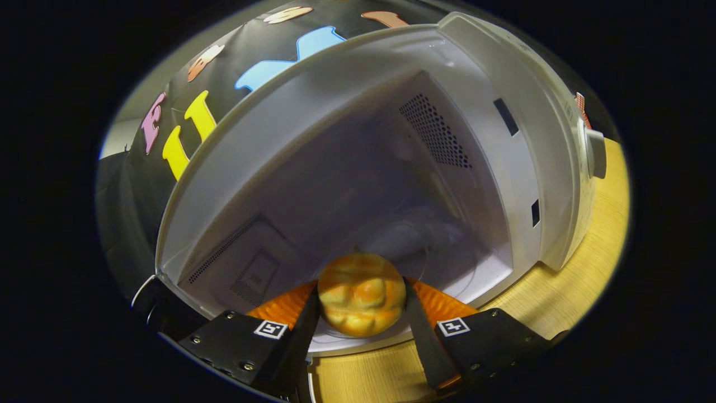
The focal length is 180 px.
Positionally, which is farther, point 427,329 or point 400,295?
point 400,295

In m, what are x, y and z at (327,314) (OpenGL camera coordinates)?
(-0.023, -0.079, -0.100)

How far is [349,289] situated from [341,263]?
0.023 metres

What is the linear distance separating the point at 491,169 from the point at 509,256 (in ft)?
0.278

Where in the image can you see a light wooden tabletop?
(582, 280)

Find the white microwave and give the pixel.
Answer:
[548,168]

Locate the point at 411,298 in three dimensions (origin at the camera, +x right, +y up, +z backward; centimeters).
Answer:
(3.2, -6.6, -10.2)

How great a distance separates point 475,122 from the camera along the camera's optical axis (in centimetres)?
6.4

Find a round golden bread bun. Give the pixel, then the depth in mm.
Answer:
(362, 294), 100 mm

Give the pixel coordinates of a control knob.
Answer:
[597, 154]

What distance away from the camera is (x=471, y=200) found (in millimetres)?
120

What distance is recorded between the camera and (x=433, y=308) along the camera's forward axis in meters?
0.084

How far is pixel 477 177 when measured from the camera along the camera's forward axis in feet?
0.304

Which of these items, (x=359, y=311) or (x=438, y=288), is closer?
(x=359, y=311)

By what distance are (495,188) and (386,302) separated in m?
0.101

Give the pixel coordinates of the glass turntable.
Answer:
(447, 262)

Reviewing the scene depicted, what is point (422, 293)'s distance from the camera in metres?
0.104

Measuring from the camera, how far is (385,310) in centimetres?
9.8

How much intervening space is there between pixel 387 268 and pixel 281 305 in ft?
0.246

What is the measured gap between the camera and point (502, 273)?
0.108 m

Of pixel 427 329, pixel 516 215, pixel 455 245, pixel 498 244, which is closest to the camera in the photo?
pixel 427 329

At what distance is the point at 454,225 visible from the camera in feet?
0.610
